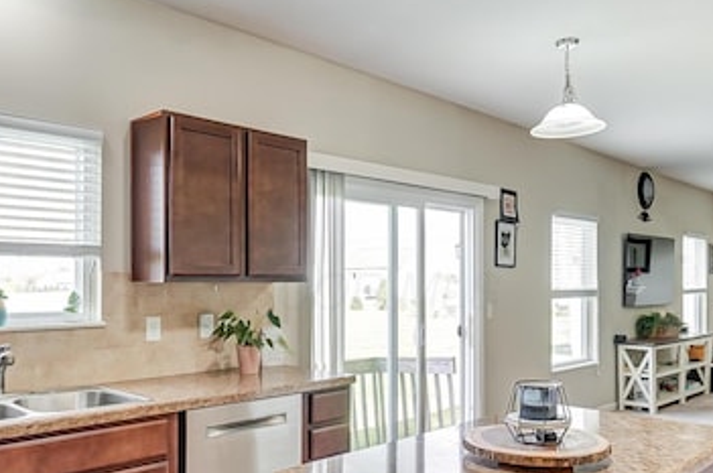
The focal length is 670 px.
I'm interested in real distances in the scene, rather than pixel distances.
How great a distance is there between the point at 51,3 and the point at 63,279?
1172mm

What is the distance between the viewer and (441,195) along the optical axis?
15.7 ft

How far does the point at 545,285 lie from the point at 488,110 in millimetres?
1644

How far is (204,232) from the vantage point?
302cm

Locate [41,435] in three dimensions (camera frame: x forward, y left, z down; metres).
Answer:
(2.19, 1.03, 0.66)

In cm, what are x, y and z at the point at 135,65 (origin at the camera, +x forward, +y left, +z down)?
(320, 102, -78)

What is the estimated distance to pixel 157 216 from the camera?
2.94 m

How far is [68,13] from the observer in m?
3.00

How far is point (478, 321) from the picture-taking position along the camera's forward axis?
16.4 feet

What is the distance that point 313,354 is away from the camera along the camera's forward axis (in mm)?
3801

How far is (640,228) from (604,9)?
4742 millimetres

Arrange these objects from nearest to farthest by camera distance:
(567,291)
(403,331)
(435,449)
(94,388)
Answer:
(435,449)
(94,388)
(403,331)
(567,291)

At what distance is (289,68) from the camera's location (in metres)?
3.89

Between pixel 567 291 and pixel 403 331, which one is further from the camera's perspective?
pixel 567 291

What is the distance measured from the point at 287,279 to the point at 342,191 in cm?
84

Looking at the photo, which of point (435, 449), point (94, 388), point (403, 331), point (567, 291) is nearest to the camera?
point (435, 449)

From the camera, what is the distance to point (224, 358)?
342cm

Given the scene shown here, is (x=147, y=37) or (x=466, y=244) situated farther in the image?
(x=466, y=244)

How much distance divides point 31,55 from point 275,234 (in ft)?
4.18

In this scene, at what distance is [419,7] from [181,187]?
1.44 meters

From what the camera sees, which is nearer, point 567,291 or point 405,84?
point 405,84

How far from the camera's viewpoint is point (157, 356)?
3.15 metres

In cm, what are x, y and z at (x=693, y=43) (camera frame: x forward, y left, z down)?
(379, -187, -106)
